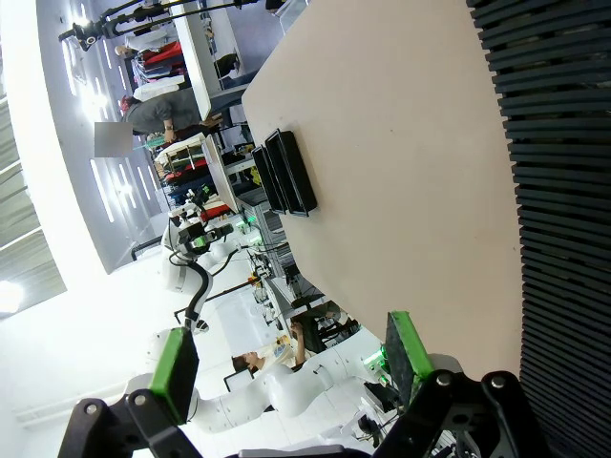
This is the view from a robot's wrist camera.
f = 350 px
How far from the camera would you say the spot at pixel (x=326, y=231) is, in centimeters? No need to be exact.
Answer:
Approximately 72 centimeters
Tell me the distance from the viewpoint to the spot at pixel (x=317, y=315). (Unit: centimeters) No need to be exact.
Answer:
Approximately 281 centimeters
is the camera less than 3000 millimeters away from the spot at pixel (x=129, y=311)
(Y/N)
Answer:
N
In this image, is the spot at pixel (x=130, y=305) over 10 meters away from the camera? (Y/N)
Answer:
N
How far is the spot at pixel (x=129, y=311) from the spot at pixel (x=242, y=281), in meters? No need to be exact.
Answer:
Approximately 1.94 meters
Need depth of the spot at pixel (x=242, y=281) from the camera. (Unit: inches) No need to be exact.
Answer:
Approximately 121 inches
